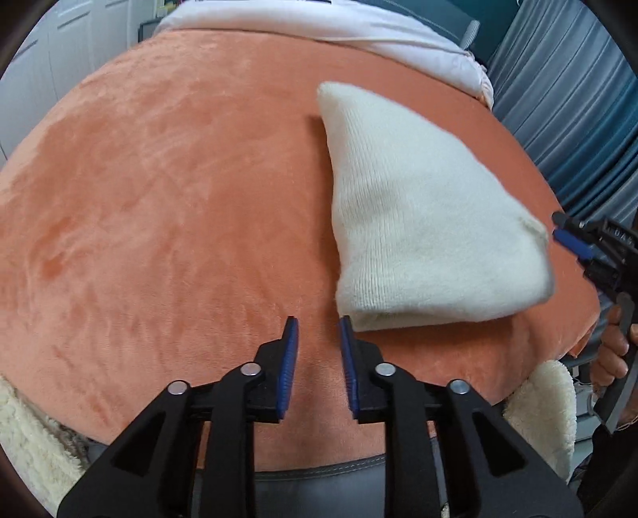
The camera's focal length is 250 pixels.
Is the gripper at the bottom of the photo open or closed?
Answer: Open
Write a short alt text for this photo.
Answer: A gripper reaches over a soft orange surface with a folded cream knit item lying on it.
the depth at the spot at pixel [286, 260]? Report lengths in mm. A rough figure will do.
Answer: 189 mm
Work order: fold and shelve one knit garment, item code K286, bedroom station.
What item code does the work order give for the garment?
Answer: K286
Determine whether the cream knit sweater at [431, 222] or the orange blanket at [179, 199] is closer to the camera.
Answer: The cream knit sweater
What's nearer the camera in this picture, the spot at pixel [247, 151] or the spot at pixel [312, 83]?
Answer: The spot at pixel [247, 151]
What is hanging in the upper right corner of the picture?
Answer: A blue-grey curtain or draped fabric
